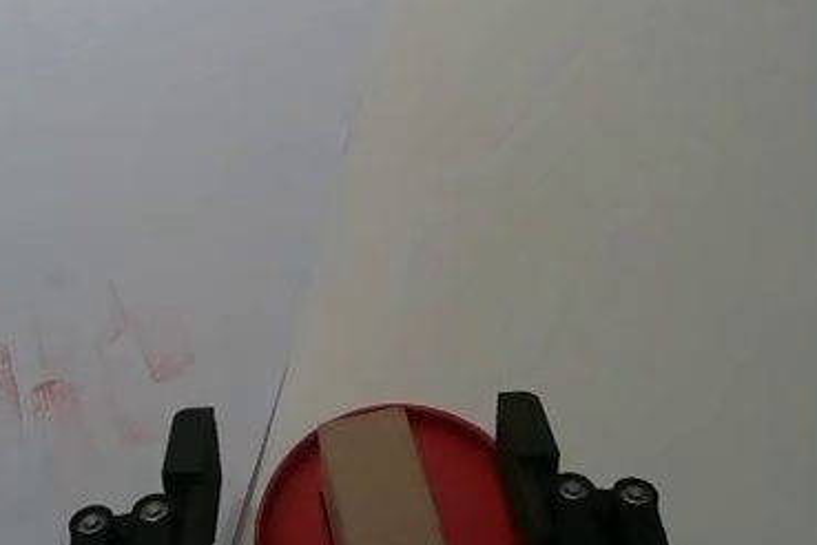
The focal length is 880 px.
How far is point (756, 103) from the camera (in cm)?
30.7
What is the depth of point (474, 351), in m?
0.244
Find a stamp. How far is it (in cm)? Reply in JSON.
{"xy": [390, 517], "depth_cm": 15.4}
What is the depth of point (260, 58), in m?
0.332
